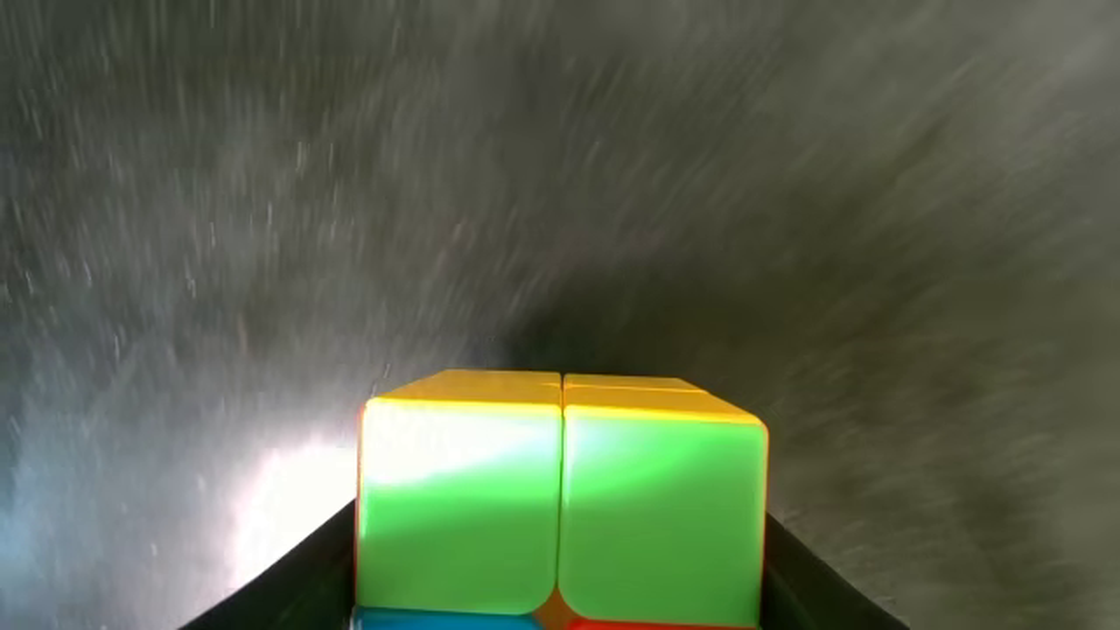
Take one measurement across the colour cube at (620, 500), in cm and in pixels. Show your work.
True size ≈ 5.1 cm
Opposite edges: (357, 500), (765, 500)
Apparent size = 765 − 357 = 408 px
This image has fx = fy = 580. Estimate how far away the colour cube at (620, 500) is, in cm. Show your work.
Depth = focal length × true size ÷ apparent size = 580 × 5.1 ÷ 408 = 7.2 cm
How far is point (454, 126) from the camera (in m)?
0.154
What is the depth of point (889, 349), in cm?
15.4
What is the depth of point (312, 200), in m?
0.151
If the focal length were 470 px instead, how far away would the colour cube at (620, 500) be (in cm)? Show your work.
Depth = focal length × true size ÷ apparent size = 470 × 5.1 ÷ 408 = 5.9 cm
